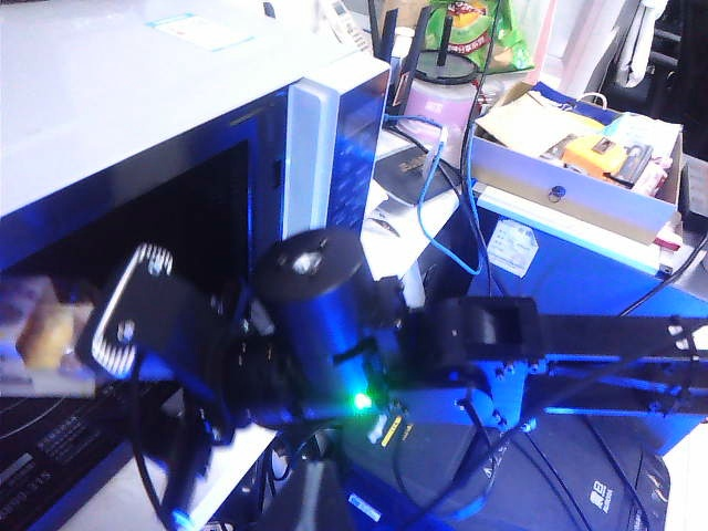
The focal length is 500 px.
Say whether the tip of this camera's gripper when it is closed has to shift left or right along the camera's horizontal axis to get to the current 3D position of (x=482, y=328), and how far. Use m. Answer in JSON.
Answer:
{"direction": "right", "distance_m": 0.074}

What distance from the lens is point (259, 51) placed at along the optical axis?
367 mm

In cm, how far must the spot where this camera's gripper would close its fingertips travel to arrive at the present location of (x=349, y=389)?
17.4

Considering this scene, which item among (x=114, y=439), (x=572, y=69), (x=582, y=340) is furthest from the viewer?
(x=572, y=69)

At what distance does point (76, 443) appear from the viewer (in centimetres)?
35.5

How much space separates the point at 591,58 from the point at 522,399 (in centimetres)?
97.4

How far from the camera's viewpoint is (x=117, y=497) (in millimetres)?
374

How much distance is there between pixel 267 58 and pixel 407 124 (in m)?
0.49

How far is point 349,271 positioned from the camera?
244 mm

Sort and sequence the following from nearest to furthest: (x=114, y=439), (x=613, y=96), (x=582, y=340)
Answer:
(x=582, y=340) → (x=114, y=439) → (x=613, y=96)

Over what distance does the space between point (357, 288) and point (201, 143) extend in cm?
13.0

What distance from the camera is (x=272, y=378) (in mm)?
292

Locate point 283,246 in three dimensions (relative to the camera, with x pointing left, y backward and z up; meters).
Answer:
(0.043, -0.270, 0.011)

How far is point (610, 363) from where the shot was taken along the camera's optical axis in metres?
0.27

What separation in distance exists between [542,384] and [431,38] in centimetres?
82.5

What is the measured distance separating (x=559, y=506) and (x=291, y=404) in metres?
0.55

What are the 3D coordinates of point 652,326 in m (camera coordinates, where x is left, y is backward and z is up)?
(-0.155, -0.272, -0.032)

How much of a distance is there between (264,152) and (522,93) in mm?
731

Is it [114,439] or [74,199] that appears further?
[114,439]

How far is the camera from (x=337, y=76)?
0.36 metres

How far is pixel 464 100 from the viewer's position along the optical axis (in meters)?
0.84

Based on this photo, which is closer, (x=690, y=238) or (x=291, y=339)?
(x=291, y=339)

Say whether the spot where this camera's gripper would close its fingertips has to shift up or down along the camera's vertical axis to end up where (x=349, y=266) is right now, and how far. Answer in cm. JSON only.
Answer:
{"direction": "up", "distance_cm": 3.8}

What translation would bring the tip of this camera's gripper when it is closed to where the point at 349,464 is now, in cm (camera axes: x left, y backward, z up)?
(1.1, -60.1, -23.5)

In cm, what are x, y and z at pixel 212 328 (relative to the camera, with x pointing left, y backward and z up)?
(9.4, -31.4, -3.8)

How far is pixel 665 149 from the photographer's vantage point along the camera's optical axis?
32.62 inches

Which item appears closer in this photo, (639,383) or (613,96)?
(639,383)
